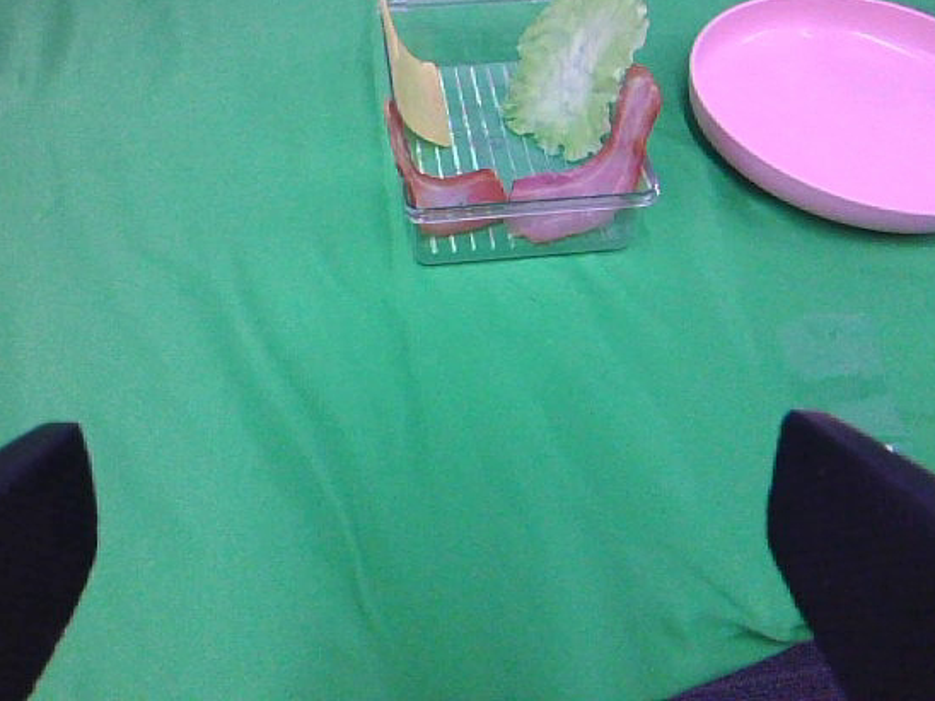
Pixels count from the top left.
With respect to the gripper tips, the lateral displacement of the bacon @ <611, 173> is 10.6 centimetres right.
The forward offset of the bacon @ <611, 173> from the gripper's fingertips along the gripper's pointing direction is 35.3 centimetres.
